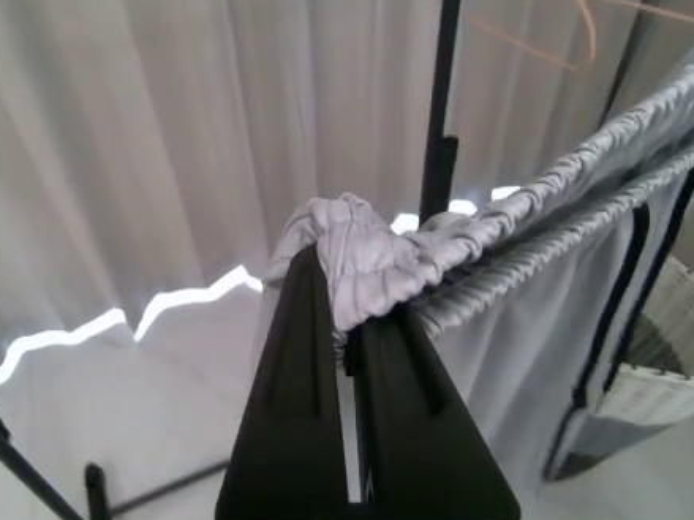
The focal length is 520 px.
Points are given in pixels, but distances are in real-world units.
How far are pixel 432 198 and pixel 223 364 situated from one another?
821 mm

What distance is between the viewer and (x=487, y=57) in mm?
1492

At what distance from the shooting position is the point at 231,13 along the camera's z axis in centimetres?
108.1

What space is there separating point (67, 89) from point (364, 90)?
730 mm

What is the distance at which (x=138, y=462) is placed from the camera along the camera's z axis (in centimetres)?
114.7

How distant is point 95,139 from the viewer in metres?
1.107

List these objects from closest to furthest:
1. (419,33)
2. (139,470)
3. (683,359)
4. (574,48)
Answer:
1. (683,359)
2. (139,470)
3. (419,33)
4. (574,48)

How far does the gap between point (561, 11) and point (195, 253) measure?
123.5cm

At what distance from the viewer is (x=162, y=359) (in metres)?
1.361

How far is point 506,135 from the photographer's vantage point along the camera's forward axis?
172.8cm

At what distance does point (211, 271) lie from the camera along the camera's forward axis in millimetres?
1494

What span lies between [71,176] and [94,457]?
2.189ft

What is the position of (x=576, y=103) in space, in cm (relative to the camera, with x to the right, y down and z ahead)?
(73.8, -50.8, 176.6)

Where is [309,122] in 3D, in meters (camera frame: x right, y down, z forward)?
(-0.102, -0.357, 1.339)

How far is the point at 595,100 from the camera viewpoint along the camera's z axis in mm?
1789

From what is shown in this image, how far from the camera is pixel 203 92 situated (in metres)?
1.157

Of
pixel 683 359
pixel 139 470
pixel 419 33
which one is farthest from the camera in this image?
pixel 419 33

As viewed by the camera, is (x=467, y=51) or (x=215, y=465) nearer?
(x=215, y=465)

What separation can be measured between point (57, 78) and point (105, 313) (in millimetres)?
664

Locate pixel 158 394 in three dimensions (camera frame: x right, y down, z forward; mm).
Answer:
(-491, 353, 1281)

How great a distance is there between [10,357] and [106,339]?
26.0 cm

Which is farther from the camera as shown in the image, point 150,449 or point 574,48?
point 574,48
